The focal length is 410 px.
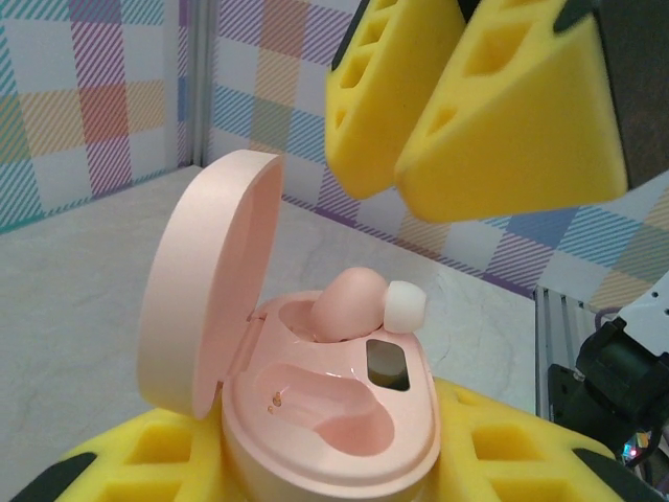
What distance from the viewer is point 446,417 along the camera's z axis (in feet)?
0.230

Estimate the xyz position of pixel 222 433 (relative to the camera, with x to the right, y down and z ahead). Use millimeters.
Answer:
(-17, 29, 66)

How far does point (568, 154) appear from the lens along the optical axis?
0.227ft

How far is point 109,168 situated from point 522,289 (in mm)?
766

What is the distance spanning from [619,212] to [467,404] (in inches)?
27.82

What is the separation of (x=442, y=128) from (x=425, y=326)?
0.522 m

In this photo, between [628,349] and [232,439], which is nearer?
[232,439]

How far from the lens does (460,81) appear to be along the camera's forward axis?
73mm

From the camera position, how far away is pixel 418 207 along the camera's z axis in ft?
0.267

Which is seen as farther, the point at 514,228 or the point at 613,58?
the point at 514,228

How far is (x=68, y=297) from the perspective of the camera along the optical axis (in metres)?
0.476

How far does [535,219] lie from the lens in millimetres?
685

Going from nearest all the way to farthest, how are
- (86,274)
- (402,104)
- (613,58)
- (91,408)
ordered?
(613,58)
(402,104)
(91,408)
(86,274)

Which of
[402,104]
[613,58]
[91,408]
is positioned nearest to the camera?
[613,58]

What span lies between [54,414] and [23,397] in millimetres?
36

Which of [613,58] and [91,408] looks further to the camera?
[91,408]

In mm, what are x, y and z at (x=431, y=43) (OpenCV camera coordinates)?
(26, -53, 103)

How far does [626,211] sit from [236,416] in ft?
2.431

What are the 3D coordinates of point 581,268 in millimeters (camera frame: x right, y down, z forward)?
(428, 27, 688)

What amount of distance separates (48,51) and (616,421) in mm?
814

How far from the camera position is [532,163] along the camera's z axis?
0.071 m

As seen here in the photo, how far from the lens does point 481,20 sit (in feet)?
0.246

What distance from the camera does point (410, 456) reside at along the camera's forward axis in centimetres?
6.1
